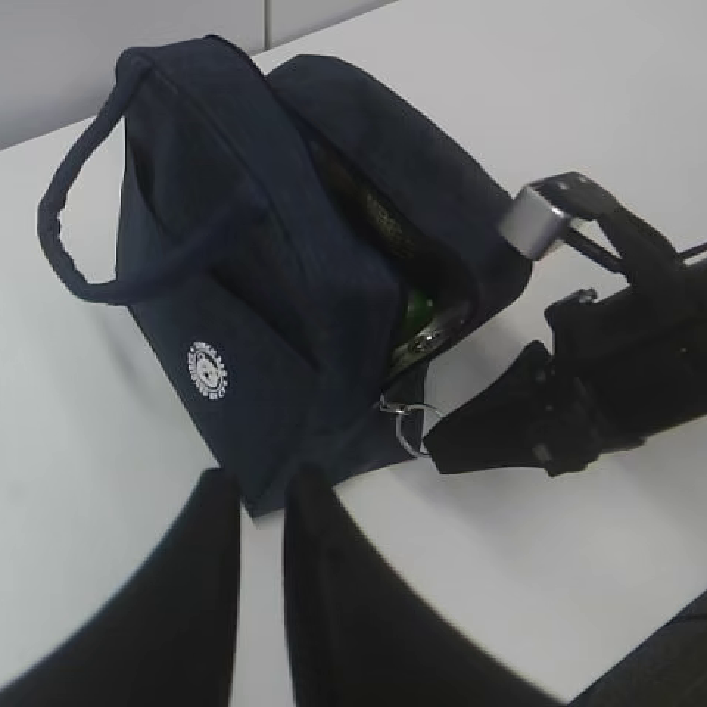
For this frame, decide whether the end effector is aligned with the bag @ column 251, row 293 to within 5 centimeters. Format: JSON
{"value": true}
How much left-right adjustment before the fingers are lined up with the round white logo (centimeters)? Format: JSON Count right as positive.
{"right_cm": -3}
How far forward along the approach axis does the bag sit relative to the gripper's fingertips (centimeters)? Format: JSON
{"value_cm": 22}
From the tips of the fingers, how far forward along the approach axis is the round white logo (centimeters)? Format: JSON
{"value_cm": 26}
